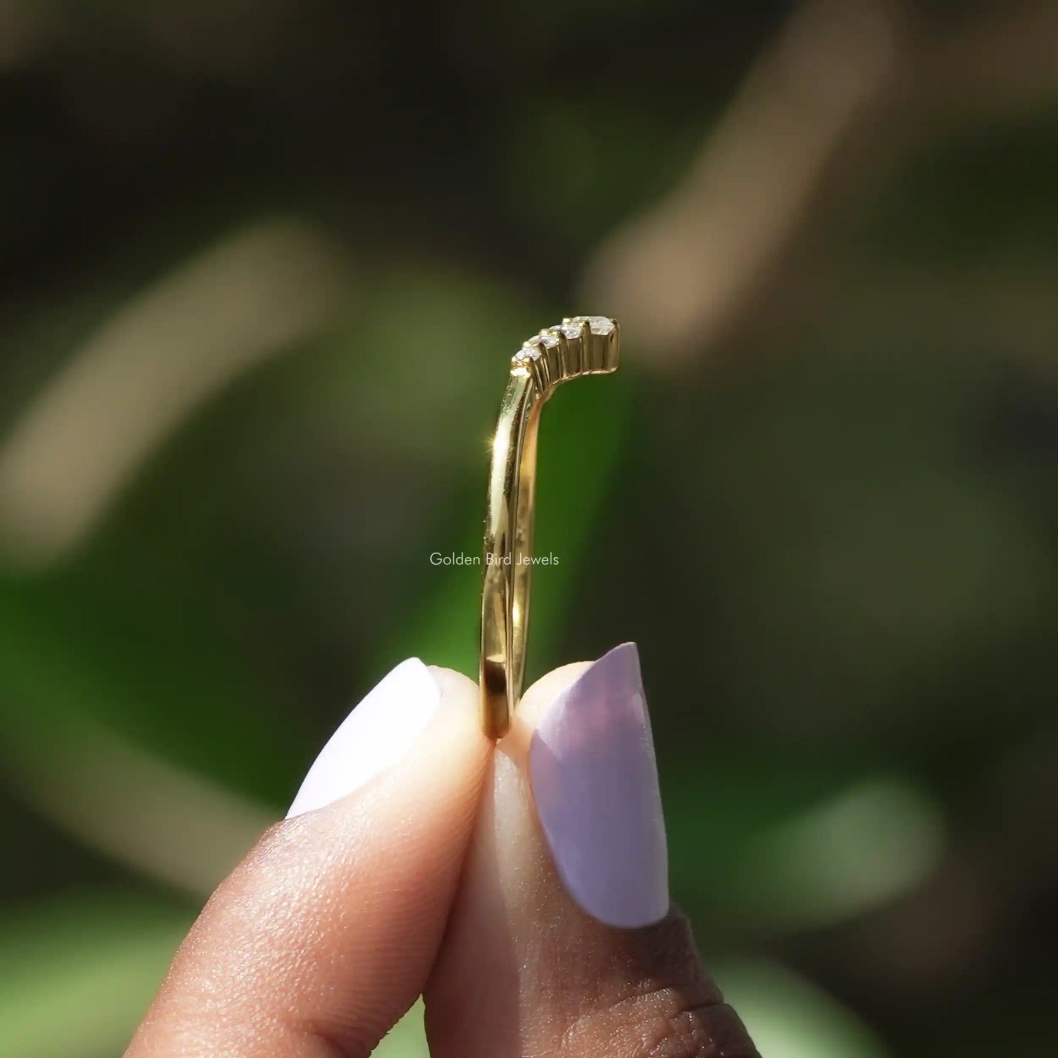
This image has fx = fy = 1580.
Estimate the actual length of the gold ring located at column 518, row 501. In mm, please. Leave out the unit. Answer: 20
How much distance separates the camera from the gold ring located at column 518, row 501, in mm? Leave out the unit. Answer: 74
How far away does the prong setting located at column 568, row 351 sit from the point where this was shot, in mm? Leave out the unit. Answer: 79
